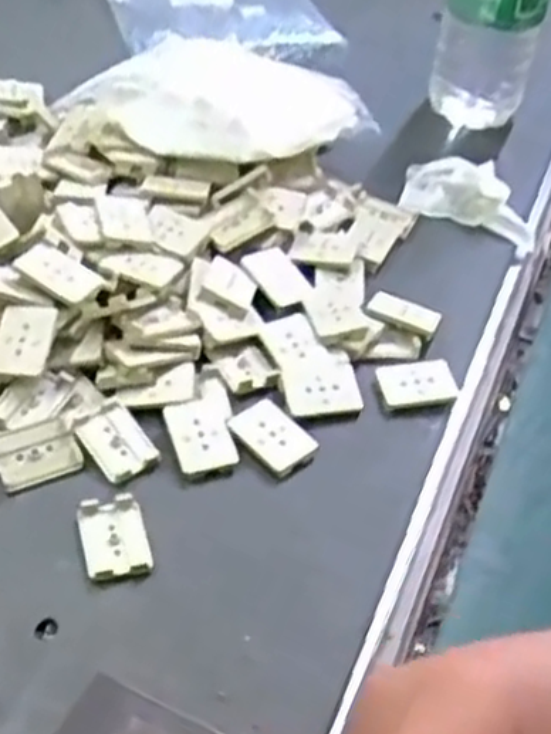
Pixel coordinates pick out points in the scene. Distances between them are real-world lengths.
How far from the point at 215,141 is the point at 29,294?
0.150 m

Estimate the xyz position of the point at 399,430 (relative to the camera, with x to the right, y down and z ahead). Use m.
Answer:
(0.060, 0.032, 0.490)

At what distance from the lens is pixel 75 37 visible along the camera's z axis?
0.719 m

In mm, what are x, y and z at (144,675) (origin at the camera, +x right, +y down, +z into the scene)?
(-51, 121, 383)

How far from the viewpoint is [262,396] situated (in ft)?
1.586

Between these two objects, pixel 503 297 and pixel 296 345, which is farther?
pixel 503 297

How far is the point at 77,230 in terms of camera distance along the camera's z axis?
1.697 ft

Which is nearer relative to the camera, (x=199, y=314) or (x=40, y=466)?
(x=40, y=466)

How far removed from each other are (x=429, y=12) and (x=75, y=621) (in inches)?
22.64

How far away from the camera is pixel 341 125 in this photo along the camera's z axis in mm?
609

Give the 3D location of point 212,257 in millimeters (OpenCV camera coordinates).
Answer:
(-34, -58, 545)

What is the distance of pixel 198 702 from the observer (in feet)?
1.234

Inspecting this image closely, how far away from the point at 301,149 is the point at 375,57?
0.211 meters

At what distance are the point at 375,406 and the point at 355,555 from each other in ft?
0.281

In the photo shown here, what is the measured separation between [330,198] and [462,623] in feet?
0.846

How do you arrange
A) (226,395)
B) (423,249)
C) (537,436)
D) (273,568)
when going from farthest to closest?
(423,249) > (537,436) > (226,395) > (273,568)

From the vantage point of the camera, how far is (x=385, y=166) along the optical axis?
62.8 centimetres

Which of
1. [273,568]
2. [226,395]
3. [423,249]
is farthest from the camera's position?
[423,249]

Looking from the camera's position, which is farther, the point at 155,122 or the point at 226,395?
the point at 155,122

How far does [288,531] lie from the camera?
44.3cm

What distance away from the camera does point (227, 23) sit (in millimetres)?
756

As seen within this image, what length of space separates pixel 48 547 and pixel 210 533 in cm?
7.0

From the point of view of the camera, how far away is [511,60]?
0.678 meters
